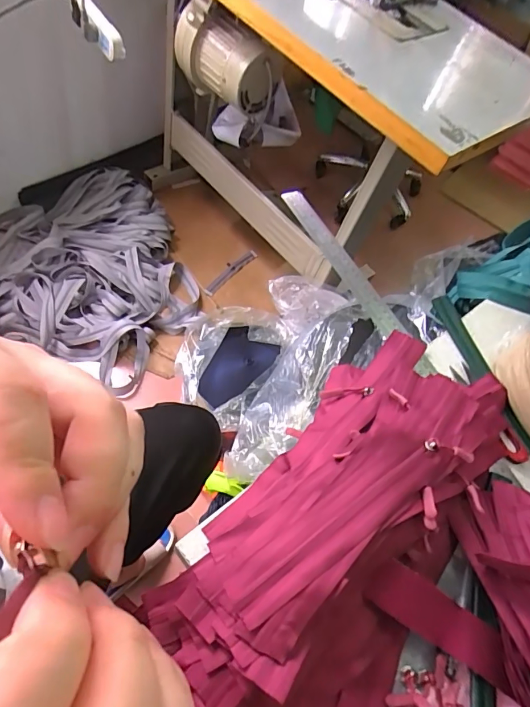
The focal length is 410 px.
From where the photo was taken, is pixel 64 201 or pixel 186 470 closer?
pixel 186 470

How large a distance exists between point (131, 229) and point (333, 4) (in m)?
0.728

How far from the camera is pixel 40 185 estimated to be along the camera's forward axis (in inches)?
50.97

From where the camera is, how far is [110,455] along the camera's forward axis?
0.127m

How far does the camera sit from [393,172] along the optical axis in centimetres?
101.9

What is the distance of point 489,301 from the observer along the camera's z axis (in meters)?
0.565

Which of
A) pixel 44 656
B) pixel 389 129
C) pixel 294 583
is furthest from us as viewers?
pixel 389 129

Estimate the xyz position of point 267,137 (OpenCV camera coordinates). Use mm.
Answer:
(-9, -585, 1246)

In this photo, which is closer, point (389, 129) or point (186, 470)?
point (186, 470)

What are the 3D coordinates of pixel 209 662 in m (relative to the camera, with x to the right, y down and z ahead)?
(-0.042, 0.228, 0.274)

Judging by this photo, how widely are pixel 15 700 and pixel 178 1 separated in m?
1.267

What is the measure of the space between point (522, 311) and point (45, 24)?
1.148 meters

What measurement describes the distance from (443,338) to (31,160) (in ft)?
4.212

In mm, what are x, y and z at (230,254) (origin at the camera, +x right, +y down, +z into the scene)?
(-133, -313, 1449)

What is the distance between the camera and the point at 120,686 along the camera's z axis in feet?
0.289

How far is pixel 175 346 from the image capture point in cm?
122.1

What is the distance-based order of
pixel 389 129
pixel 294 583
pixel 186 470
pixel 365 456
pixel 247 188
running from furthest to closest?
pixel 247 188 > pixel 389 129 > pixel 186 470 > pixel 365 456 > pixel 294 583

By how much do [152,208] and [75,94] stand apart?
1.119 ft

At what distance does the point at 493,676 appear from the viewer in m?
0.310

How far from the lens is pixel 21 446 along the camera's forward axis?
4.24 inches

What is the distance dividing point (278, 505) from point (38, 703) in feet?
0.888

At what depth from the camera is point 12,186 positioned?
1.255m
